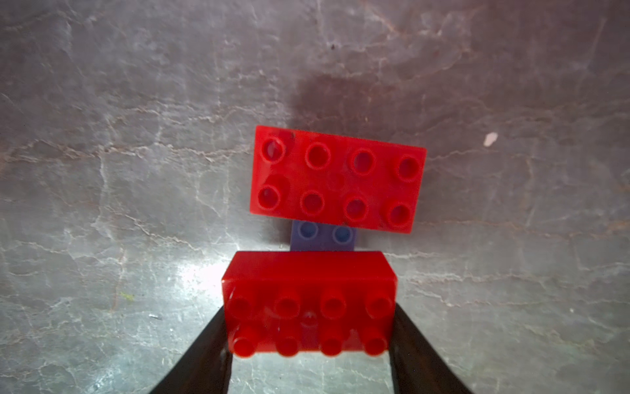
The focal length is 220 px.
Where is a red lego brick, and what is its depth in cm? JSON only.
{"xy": [325, 178], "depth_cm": 8.0}
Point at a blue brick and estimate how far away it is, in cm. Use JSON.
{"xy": [313, 237], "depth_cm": 10.2}
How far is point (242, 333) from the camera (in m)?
0.081
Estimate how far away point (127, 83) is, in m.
0.115
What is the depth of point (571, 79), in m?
0.111
